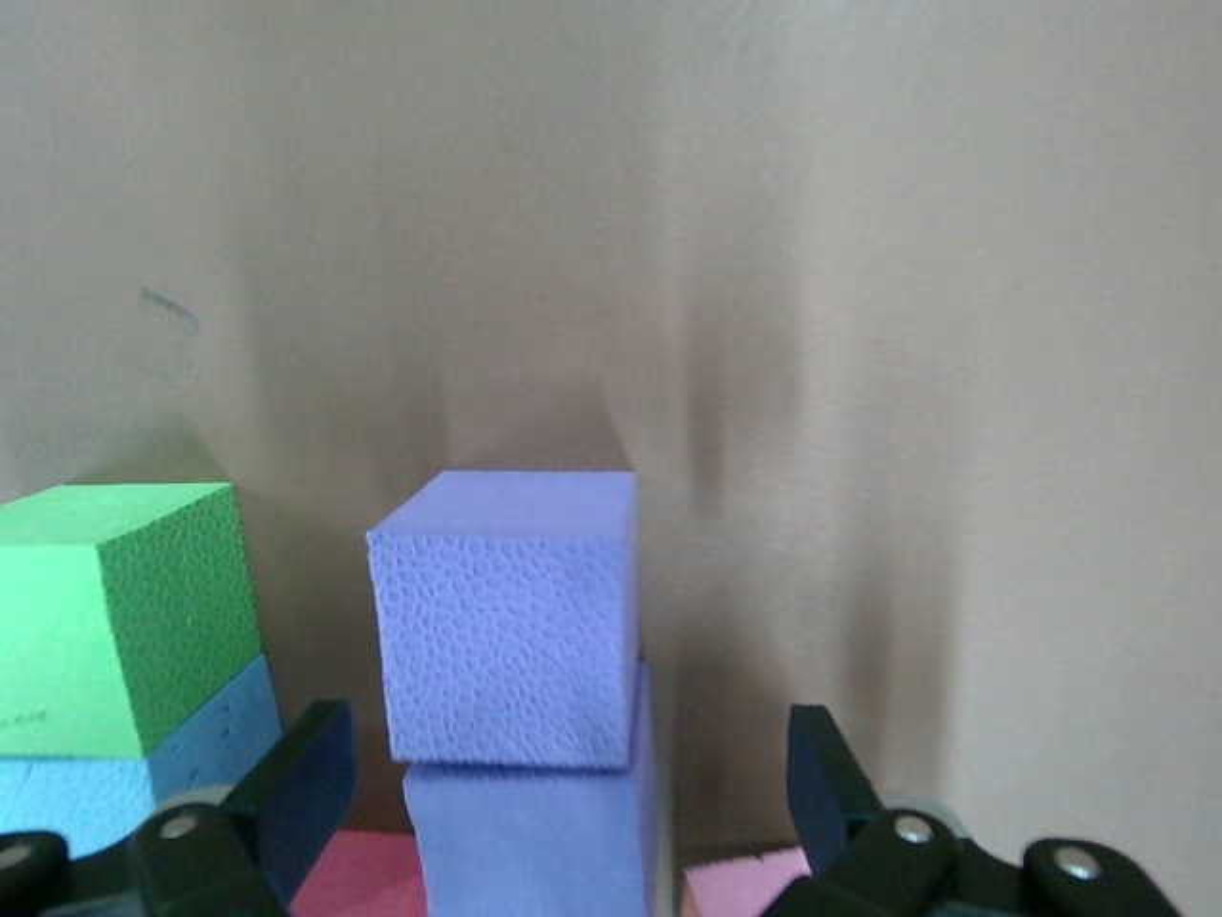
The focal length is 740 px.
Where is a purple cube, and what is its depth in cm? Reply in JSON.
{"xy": [503, 572], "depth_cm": 16.4}
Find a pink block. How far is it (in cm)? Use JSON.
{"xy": [367, 874], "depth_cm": 24.6}
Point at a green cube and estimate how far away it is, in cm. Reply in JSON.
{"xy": [128, 621], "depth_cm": 19.0}
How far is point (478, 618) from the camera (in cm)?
16.9
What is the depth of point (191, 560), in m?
0.215
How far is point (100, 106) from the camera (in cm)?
21.2
